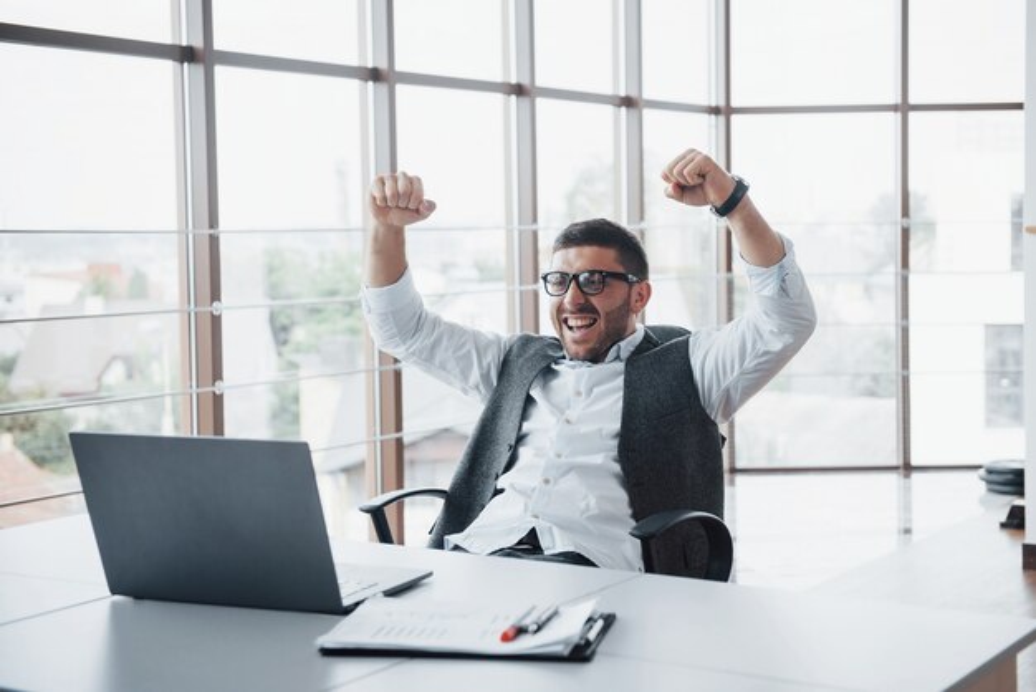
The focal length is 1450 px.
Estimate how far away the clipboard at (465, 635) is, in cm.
164.6
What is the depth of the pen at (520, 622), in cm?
166.0
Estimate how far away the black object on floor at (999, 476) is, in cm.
608.6
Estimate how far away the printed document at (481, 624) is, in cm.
169.6
